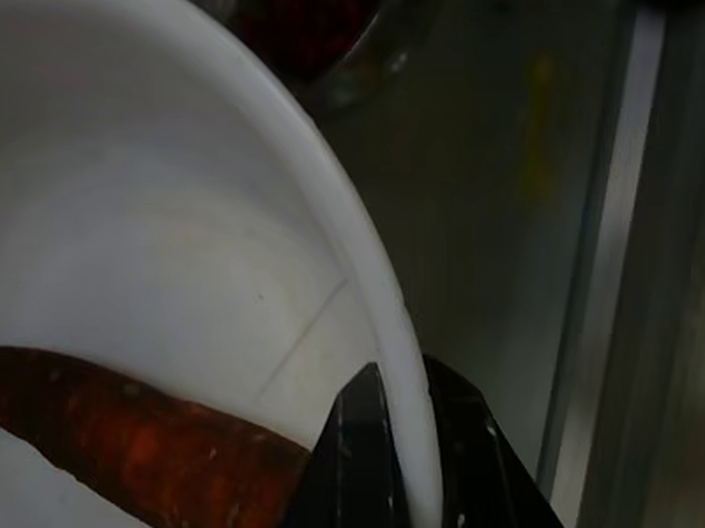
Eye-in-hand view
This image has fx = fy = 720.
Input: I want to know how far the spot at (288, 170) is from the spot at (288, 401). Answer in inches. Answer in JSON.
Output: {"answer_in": 2.3}
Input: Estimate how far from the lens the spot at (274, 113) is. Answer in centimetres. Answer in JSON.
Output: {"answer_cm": 7.6}
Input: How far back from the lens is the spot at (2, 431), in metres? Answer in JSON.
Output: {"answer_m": 0.150}
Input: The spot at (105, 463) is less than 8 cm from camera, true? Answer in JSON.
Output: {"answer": false}
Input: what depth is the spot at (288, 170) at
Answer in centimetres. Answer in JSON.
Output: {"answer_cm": 7.6}
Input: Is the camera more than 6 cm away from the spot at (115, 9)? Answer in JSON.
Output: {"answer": true}
